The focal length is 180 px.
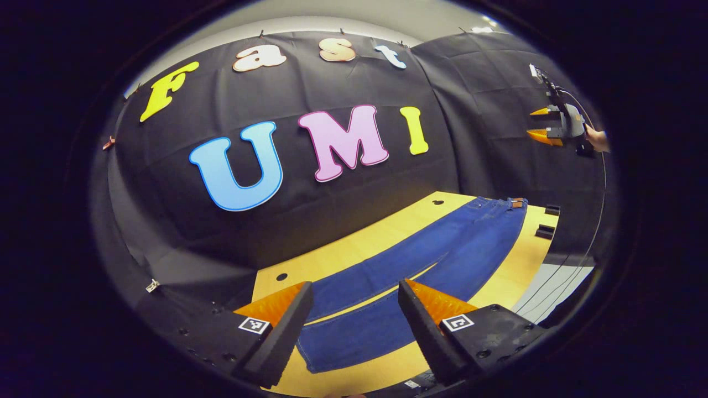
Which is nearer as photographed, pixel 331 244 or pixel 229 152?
pixel 229 152

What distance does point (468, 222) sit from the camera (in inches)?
22.78

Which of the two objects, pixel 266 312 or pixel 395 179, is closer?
pixel 266 312

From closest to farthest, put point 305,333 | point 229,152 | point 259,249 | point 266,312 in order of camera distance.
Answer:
point 266,312
point 305,333
point 229,152
point 259,249

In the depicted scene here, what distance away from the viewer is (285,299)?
104 millimetres

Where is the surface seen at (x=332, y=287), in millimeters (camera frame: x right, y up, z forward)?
(-66, -301, 488)

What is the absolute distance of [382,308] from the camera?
35.8 centimetres

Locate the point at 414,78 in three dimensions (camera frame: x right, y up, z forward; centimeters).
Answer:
(35.7, 83.5, 76.1)

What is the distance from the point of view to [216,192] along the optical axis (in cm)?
51.2

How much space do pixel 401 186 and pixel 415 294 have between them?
76.7 centimetres

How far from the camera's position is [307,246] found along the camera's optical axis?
0.733m

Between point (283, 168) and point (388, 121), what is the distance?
530 mm

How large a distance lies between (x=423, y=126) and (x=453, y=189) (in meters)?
0.483

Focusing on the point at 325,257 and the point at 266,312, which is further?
the point at 325,257

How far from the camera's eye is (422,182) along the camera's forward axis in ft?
2.929

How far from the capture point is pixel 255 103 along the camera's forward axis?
0.503 meters

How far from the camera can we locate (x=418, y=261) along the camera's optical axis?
1.607 ft

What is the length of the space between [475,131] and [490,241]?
0.793 m

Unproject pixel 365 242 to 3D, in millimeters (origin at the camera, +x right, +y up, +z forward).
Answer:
(50, -189, 716)

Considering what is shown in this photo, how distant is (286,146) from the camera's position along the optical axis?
1.943 feet

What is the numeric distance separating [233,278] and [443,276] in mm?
838

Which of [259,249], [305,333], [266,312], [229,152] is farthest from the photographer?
[259,249]

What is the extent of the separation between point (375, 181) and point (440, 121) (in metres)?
0.627
